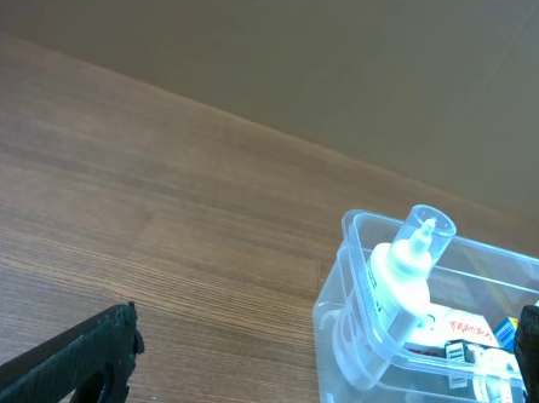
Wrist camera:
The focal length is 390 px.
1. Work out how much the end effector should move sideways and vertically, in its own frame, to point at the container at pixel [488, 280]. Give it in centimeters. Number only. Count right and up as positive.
15, -17
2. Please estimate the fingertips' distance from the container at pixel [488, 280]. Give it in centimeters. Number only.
32
